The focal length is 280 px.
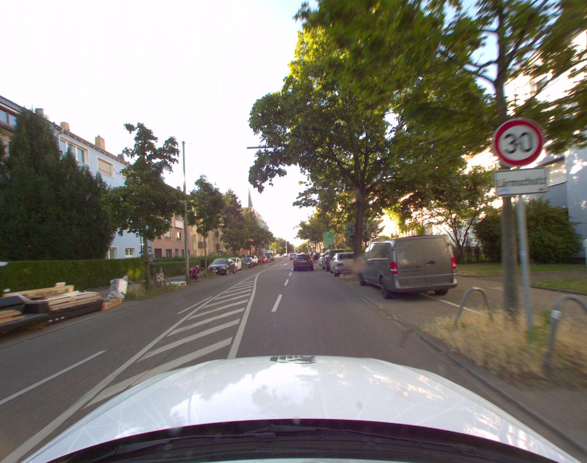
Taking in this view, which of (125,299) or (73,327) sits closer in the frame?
(73,327)

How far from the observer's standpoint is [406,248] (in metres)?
7.89

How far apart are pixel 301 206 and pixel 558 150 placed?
22087 millimetres

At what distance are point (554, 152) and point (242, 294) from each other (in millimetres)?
9100

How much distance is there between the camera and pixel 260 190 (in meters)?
14.5

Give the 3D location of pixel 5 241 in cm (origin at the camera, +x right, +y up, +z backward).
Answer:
(-1444, -50, -1367)

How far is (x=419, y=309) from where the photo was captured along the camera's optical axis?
6672 millimetres

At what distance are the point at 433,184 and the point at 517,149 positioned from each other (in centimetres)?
821

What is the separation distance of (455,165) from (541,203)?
13813 millimetres

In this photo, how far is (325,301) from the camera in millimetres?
8401

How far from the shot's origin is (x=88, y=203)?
17.0 m

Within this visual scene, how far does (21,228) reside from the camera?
13854 millimetres

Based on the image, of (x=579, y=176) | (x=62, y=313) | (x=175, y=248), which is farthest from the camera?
(x=175, y=248)

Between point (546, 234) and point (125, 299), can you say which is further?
point (546, 234)

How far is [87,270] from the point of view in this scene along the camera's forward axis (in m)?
14.6

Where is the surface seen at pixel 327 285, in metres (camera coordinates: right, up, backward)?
(1.51, -2.40, -12.28)

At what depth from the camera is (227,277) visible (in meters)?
20.9

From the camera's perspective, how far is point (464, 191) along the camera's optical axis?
12.1 meters

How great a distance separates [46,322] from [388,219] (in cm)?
4390

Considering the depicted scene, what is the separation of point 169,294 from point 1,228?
9452 millimetres

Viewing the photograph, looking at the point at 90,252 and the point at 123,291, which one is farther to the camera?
the point at 90,252

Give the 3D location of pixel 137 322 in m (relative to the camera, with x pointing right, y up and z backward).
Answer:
(-4.04, -2.33, -6.99)

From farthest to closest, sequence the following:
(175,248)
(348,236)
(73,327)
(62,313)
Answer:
(175,248), (348,236), (62,313), (73,327)
